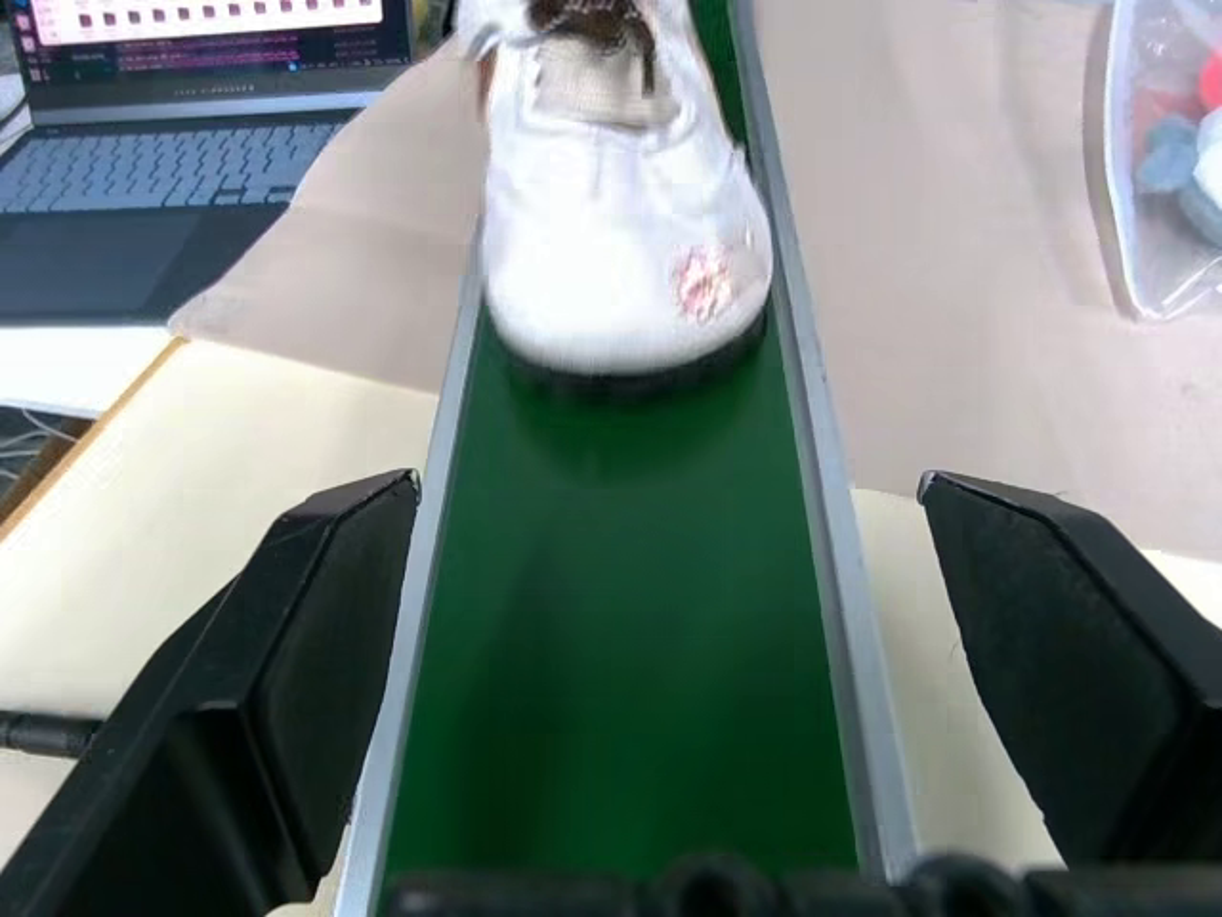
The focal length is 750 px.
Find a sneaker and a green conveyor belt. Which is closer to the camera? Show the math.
Sneaker: pixel (625, 224), depth ≈ 15.8 cm
Green conveyor belt: pixel (621, 715), depth ≈ 12.6 cm
Comparison: 12.6 < 15.8
Answer: green conveyor belt
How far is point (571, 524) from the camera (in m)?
0.15
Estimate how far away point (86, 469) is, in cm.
25.7
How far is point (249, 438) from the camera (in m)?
0.26
